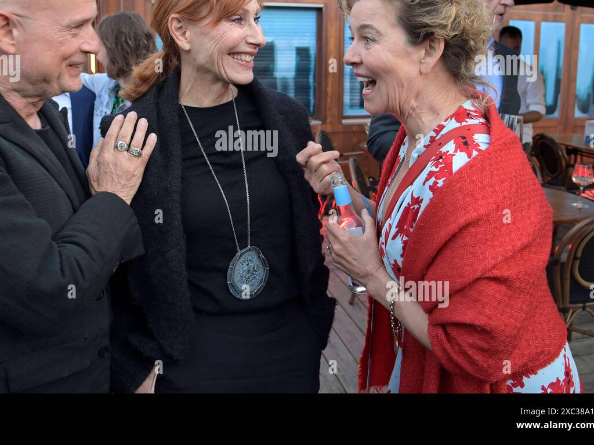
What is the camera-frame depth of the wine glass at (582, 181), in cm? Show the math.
Edges: (585, 163), (577, 208)
Actual size across the line of sight ~ 34.9 cm
Size in the image = sqrt((585 - 577)**2 + (208 - 163)**2) = 46 px
Focal length ~ 540 px
Distance = focal length * actual size / size in the image = 540 * 34.9 / 46 = 409.7 cm
